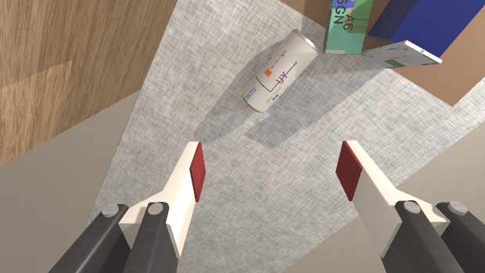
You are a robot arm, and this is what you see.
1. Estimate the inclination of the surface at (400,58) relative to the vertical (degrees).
17
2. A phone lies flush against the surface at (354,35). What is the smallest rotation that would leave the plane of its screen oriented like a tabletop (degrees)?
0
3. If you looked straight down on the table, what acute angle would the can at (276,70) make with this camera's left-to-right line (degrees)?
53
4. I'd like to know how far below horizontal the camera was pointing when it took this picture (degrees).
60
